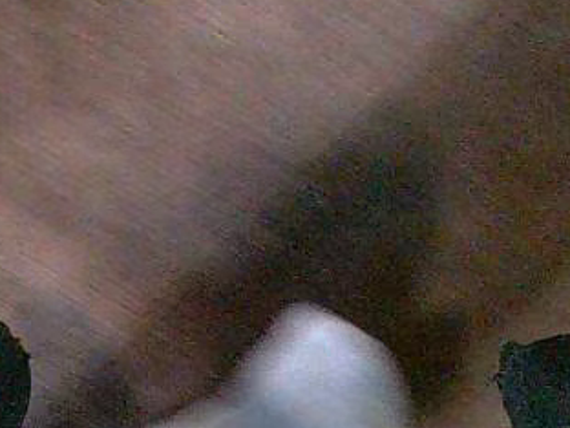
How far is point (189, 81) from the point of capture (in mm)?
135

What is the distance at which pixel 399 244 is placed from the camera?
0.15m

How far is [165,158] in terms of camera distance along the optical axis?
138 mm

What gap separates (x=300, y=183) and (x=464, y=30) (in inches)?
1.52

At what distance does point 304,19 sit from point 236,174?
2.9cm

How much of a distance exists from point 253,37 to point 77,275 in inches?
2.17

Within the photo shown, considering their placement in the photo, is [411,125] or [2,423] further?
[411,125]

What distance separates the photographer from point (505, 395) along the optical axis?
0.347ft

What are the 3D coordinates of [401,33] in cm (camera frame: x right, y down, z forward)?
(1.9, -3.1, 13.5)

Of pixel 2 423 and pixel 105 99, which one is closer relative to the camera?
pixel 2 423

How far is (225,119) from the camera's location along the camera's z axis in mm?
137

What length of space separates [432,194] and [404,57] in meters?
0.03

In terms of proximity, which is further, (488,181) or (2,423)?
(488,181)

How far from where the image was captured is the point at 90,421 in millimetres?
153

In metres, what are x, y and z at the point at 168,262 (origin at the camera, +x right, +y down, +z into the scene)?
(-0.023, 0.009, 0.143)

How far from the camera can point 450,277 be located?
15.2 centimetres

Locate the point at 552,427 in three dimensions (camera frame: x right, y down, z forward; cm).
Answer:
(3.2, 2.6, 9.1)

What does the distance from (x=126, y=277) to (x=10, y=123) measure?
3.6 cm

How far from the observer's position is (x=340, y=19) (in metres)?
0.13

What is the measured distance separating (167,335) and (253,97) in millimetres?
50

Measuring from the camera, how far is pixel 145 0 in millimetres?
131
